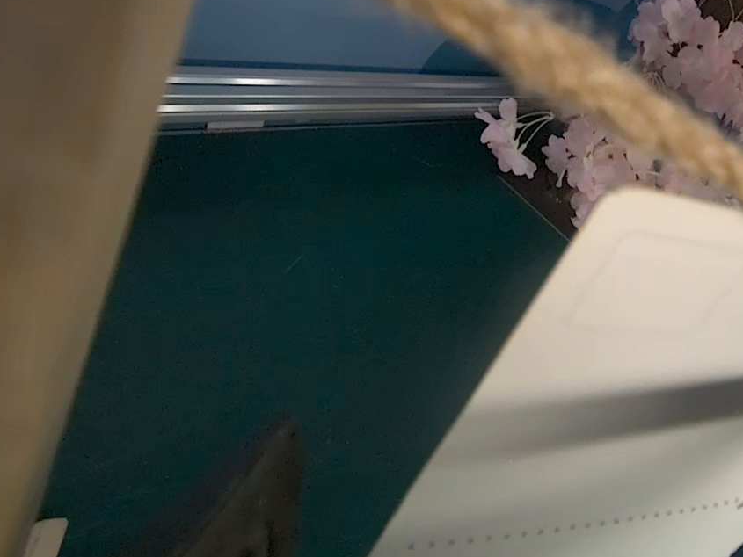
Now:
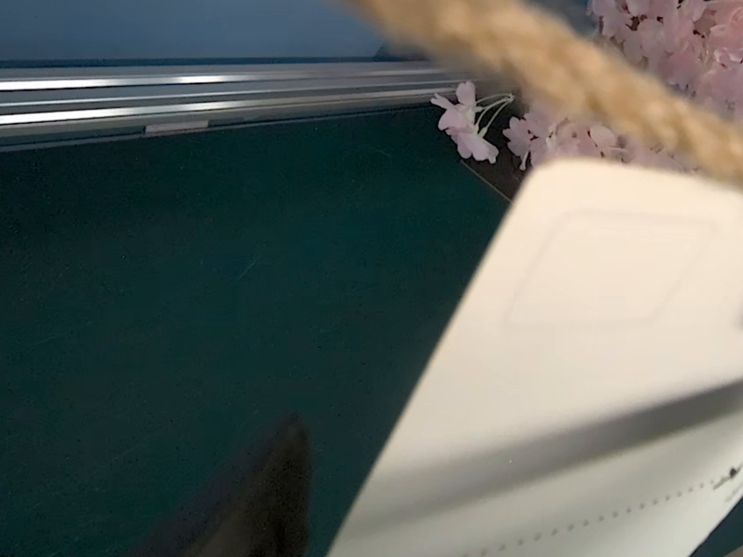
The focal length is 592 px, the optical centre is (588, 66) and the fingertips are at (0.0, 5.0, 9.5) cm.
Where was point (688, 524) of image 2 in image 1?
[710, 542]
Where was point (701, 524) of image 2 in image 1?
[722, 545]
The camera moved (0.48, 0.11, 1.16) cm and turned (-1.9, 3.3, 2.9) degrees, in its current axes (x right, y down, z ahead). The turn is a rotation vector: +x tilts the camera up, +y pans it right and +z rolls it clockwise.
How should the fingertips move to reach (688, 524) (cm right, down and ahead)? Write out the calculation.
Match in image 1: (710, 542)
Lens distortion: small, but non-square pixels can throw off triangulation
Depth: about 13.3 cm
Right of the camera: about 2.2 cm
Down from the camera: about 9.6 cm
Offset = (right, down, depth) - fingertips = (2.2, 9.6, 13.3) - (0.0, 5.0, 9.5) = (2.2, 4.6, 3.8) cm
If I closed now, would that point be between the fingertips? no
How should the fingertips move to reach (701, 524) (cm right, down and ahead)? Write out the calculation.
Match in image 1: (722, 545)
Lens distortion: small, but non-square pixels can throw off triangulation
Depth: about 13.7 cm
Right of the camera: about 2.6 cm
Down from the camera: about 9.9 cm
Offset = (right, down, depth) - fingertips = (2.6, 9.9, 13.7) - (0.0, 5.0, 9.5) = (2.6, 4.9, 4.2) cm
If I closed now, would that point be between the fingertips? no
